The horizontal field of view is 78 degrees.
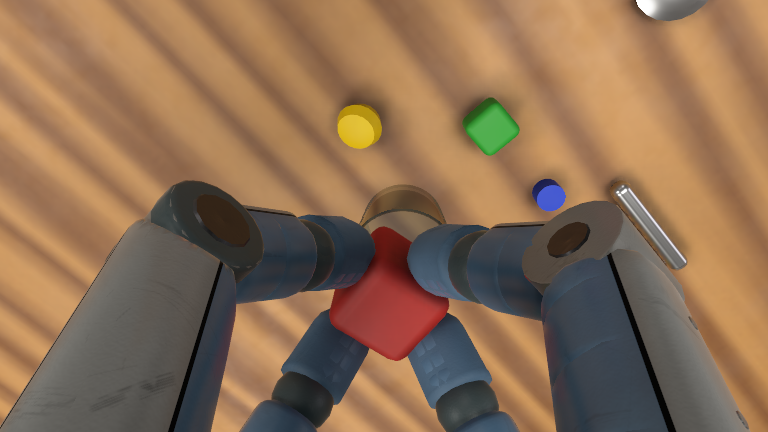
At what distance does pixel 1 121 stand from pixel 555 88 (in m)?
0.396

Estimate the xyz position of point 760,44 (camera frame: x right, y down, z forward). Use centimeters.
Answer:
(24.1, -11.0, 30.2)

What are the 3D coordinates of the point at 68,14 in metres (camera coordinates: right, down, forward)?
(-0.209, -0.133, 0.312)

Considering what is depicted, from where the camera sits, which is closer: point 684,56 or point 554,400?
point 554,400

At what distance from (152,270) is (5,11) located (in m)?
0.356

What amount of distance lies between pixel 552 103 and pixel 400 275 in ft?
0.766

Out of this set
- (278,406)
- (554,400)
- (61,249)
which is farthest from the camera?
(61,249)

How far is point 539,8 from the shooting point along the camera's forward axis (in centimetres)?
29.9

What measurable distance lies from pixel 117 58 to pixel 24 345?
28.7cm

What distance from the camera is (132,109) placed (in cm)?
33.6

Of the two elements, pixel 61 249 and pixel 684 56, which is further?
pixel 61 249

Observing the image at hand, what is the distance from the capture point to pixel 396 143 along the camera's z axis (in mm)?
338

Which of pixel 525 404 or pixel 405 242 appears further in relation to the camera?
pixel 525 404

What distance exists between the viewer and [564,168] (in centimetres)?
34.0

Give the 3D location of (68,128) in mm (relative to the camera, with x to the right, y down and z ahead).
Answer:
(-230, -64, 344)

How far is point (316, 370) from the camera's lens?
0.462 feet

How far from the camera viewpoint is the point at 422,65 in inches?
12.44

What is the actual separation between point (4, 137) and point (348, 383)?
0.354 metres

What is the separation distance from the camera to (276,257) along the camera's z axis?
0.327ft

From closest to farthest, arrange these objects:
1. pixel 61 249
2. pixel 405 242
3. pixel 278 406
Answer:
pixel 278 406 → pixel 405 242 → pixel 61 249

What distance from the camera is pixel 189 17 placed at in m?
0.310

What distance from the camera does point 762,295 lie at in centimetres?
37.6

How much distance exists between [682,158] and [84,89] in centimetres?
42.5
